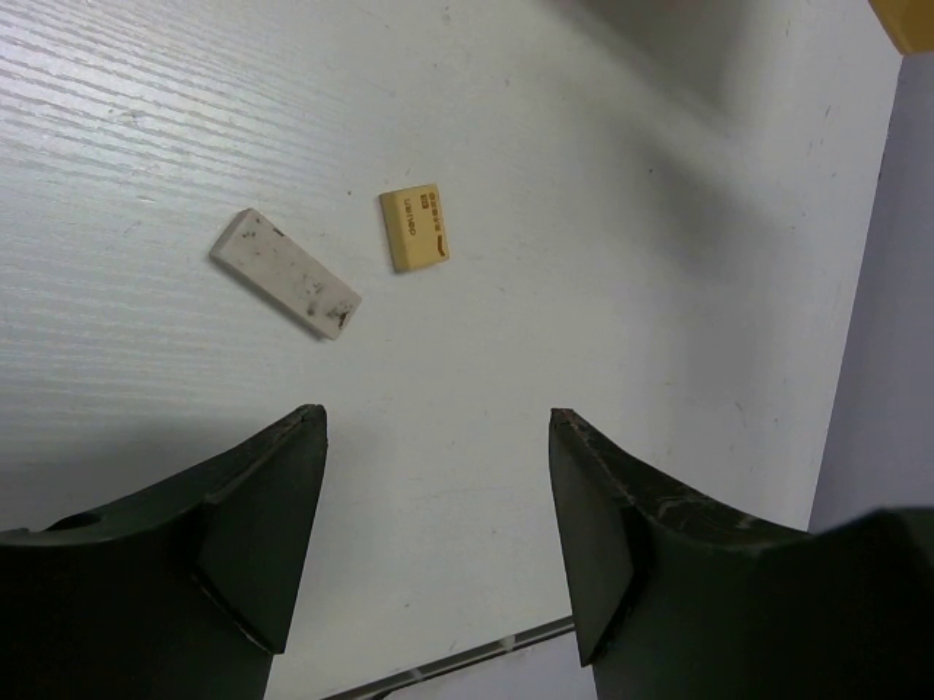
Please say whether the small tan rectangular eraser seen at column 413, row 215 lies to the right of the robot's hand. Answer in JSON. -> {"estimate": false}
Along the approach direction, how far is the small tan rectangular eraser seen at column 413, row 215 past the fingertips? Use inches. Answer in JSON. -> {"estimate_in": 4.3}
